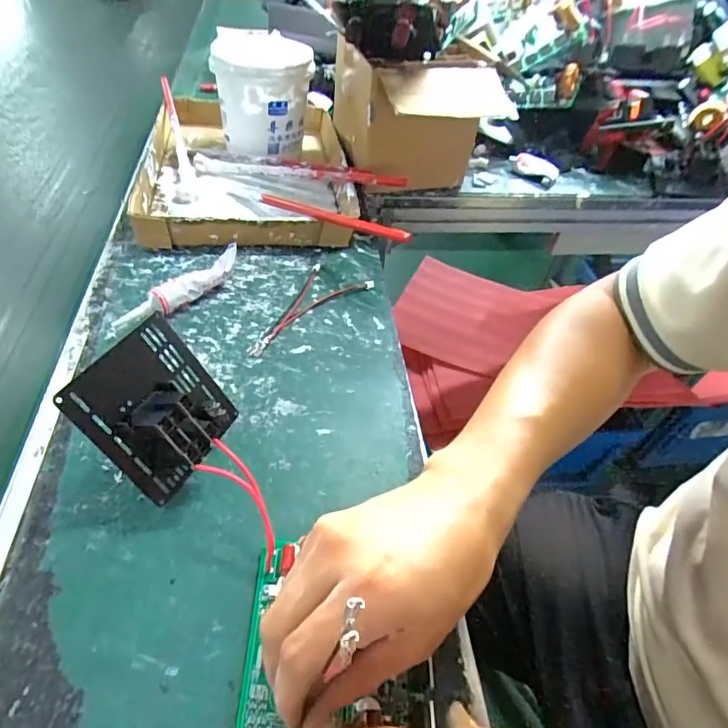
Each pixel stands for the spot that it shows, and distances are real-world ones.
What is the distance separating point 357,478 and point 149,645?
6.24 inches

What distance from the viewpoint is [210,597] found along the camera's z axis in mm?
279

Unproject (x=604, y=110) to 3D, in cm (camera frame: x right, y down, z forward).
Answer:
(31.5, -33.5, 64.1)

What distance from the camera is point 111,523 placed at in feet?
0.98

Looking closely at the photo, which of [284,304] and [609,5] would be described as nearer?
[284,304]

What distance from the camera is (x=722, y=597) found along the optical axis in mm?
329

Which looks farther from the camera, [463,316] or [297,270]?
[463,316]

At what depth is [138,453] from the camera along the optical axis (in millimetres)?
297

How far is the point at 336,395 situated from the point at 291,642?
0.693ft

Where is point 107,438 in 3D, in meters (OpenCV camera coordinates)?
(-0.158, 0.046, 0.285)

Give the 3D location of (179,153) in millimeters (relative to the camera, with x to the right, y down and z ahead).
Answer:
(-242, -274, 604)

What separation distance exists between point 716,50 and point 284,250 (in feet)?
2.21

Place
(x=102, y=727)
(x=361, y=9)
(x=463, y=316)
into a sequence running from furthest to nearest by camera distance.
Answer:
(x=463, y=316), (x=361, y=9), (x=102, y=727)

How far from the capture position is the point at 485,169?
658mm

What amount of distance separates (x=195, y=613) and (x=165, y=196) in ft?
1.52

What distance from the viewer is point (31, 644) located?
252 millimetres

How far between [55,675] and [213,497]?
0.12 metres

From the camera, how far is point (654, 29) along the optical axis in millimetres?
672

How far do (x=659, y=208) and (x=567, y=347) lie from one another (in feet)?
1.52

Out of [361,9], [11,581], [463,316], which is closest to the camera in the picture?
[11,581]

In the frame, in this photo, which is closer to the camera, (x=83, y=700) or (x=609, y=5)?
(x=83, y=700)

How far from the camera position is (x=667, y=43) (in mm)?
681

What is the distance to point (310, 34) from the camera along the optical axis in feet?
2.77
